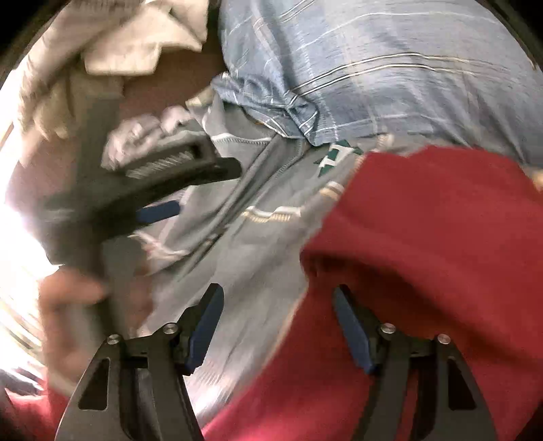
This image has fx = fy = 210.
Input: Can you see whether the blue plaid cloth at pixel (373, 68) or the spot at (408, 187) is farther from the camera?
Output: The blue plaid cloth at pixel (373, 68)
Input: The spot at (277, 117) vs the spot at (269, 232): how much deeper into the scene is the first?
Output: 9.6 cm
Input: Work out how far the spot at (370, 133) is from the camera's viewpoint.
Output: 26.2 cm
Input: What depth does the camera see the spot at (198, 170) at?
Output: 12.3 cm
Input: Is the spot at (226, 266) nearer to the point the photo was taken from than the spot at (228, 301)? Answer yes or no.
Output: No
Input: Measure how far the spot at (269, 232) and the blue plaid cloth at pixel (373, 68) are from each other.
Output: 25.7 cm
